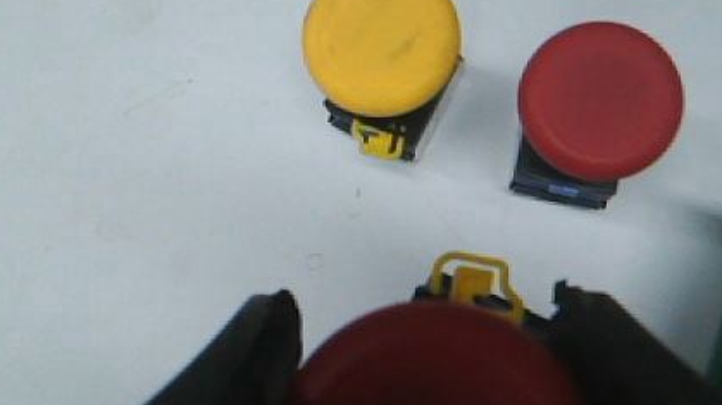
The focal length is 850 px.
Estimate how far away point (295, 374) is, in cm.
10.1
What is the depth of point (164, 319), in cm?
27.0
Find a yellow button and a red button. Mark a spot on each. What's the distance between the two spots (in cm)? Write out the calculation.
Yellow button: at (383, 38), depth ≈ 20.3 cm
Red button: at (602, 95), depth ≈ 19.9 cm
Offset in the image plane ≈ 5.3 cm
Depth offset = 20.3 − 19.9 = 0.4 cm
Distance = √(offset in the image plane² + depth offset²) = √(5.3² + 0.4²) = 5.3 cm
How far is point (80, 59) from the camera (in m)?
0.28
